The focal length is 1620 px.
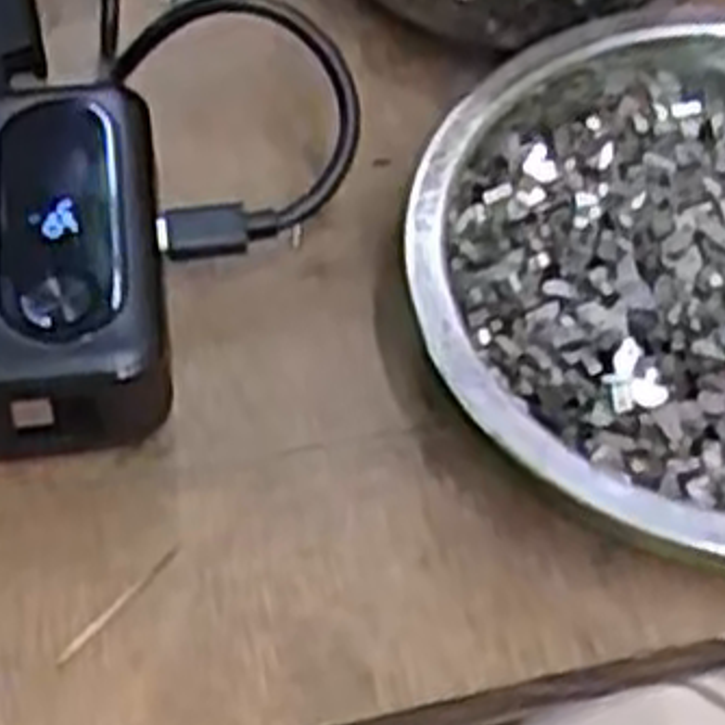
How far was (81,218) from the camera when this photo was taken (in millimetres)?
294

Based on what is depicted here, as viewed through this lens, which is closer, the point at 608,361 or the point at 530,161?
the point at 608,361

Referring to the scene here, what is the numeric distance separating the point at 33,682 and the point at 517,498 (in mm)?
91

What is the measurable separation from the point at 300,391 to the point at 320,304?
21 millimetres

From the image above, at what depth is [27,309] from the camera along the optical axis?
281 mm

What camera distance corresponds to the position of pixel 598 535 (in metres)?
0.286

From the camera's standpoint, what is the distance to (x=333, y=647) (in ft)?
0.898

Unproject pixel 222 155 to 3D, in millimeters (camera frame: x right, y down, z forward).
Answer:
(-30, -44, 345)

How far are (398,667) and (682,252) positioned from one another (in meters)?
0.087

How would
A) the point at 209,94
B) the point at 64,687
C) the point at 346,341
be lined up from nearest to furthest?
the point at 64,687
the point at 346,341
the point at 209,94

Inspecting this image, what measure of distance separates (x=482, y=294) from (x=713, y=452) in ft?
0.166

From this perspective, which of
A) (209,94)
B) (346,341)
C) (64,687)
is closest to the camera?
(64,687)

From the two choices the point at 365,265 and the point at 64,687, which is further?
the point at 365,265

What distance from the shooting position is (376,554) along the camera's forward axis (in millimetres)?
285

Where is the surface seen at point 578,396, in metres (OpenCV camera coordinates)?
(0.037, 0.006, 0.277)

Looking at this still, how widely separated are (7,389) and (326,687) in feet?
0.243

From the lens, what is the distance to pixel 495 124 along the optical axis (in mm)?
314

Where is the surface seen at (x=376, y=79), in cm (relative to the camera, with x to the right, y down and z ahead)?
(0.3, -6.1, 34.5)

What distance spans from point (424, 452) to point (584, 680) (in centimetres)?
5.1

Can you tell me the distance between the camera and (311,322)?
12.46 inches

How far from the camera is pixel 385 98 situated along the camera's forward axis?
343mm

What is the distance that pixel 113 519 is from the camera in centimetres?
28.9

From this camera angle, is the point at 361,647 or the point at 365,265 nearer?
the point at 361,647
